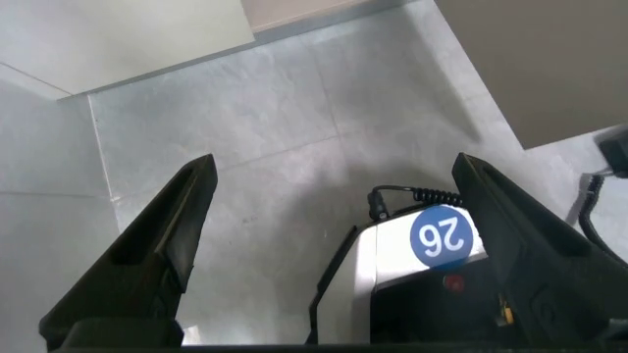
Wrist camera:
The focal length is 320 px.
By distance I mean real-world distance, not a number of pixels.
<question>Pixel column 112, row 145 to pixel column 263, row 176, how far?</question>
<answer>35.3 cm</answer>
<question>Estimate the distance between the camera and pixel column 263, row 176.</question>
<answer>74.7 cm</answer>
<question>Now find how far pixel column 111, row 201 is from pixel column 490, row 138.</question>
<answer>87.0 cm</answer>
<question>Camera-to-pixel column 417, row 180 range?</question>
<answer>73.9 cm</answer>
<question>How far do you reckon pixel column 249, row 278 is from pixel column 417, row 180?</question>
<answer>45.0 cm</answer>
